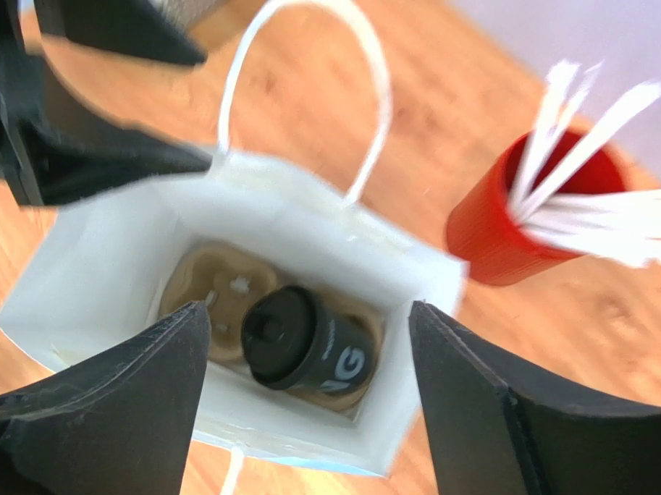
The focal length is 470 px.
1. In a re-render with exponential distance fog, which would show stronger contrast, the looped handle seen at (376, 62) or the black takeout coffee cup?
The black takeout coffee cup
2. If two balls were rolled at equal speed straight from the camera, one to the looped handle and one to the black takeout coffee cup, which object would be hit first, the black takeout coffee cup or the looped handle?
The black takeout coffee cup
